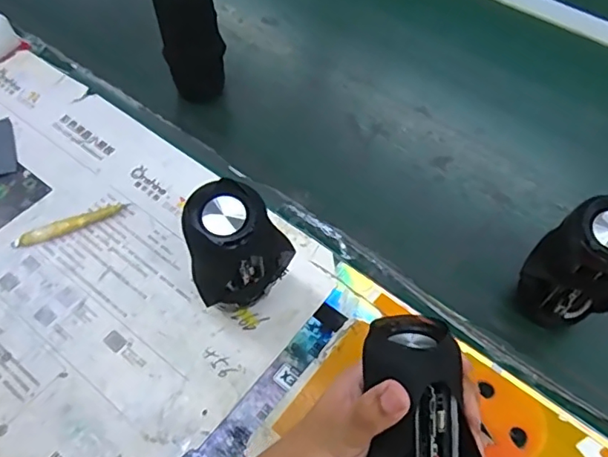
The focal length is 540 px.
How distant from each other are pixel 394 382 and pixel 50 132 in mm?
521

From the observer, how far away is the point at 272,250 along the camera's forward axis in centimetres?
44.5

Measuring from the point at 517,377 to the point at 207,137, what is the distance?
1.428 feet

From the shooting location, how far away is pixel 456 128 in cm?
66.4

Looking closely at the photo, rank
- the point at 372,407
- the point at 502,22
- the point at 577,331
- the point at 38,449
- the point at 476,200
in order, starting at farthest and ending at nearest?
the point at 502,22
the point at 476,200
the point at 577,331
the point at 38,449
the point at 372,407

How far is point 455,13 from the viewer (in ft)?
2.48

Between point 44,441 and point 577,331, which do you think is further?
point 577,331

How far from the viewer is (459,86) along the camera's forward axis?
0.69 metres

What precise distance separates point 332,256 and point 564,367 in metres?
0.24

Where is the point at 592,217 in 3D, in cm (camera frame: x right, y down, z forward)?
(22.3, -0.9, 41.4)

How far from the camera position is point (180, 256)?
0.56m

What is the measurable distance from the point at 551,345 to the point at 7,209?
575 millimetres

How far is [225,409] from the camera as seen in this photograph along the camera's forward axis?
0.47m

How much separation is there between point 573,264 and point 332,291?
215mm

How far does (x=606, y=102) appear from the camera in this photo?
0.67m

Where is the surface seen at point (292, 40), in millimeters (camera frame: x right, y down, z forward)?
(-17, -269, 771)

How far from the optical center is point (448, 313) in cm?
51.3

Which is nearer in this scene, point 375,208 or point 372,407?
point 372,407

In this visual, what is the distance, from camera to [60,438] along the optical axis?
459mm

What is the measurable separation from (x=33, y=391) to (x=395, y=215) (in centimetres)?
39.4

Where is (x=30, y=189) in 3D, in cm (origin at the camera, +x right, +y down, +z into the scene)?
(-30.4, -4.3, 60.5)

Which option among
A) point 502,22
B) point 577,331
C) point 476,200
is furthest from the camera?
point 502,22

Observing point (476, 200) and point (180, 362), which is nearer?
point (180, 362)
